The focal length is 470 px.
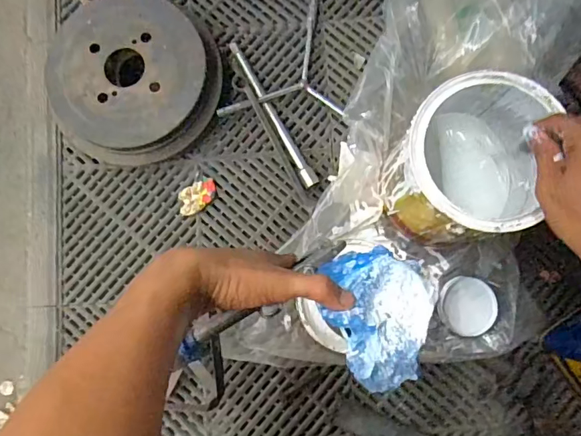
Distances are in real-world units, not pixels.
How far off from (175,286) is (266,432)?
39.9 centimetres

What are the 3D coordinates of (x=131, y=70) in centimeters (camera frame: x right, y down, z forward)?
(-21.2, -19.7, 62.8)

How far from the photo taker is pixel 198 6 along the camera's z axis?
70.7cm

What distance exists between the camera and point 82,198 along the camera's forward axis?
2.229ft

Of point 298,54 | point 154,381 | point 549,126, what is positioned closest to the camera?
point 154,381

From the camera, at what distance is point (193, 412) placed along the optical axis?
64.0 cm

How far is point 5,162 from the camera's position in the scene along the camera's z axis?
2.306 ft

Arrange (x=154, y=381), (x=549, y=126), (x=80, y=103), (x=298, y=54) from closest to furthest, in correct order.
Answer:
(x=154, y=381) → (x=549, y=126) → (x=80, y=103) → (x=298, y=54)

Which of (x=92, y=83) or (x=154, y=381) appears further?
(x=92, y=83)

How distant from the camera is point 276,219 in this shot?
671mm

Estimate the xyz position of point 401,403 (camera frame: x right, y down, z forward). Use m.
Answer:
(0.151, 0.252, 0.638)

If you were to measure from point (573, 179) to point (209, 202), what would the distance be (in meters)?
0.452

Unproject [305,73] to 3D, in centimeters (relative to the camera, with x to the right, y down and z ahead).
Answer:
(2.2, -20.8, 67.5)

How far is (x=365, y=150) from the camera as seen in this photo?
63.5 cm

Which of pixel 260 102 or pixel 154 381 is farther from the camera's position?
pixel 260 102

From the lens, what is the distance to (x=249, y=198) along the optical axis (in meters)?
0.677

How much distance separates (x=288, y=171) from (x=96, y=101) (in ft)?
0.897

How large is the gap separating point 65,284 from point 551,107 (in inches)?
25.30

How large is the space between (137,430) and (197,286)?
0.350ft

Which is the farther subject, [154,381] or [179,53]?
[179,53]

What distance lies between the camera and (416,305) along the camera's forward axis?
397 mm

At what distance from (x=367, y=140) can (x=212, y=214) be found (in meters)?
0.241

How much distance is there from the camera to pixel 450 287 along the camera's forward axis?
61.2 centimetres
